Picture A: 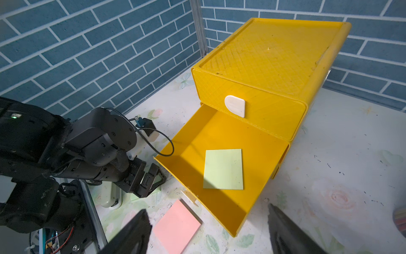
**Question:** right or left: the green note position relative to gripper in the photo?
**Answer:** right

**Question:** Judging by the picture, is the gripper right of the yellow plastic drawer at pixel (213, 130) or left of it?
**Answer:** left

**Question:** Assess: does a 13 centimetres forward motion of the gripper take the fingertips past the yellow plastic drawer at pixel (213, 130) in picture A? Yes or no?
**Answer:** No.

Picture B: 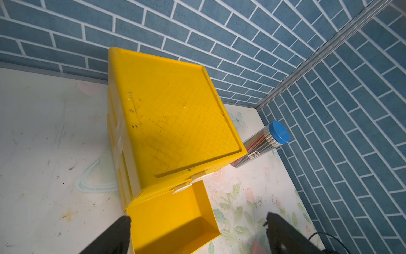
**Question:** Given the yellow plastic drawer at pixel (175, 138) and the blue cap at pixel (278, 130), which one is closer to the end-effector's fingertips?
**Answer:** yellow plastic drawer

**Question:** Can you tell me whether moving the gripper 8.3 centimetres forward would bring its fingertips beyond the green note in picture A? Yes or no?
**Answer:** No.

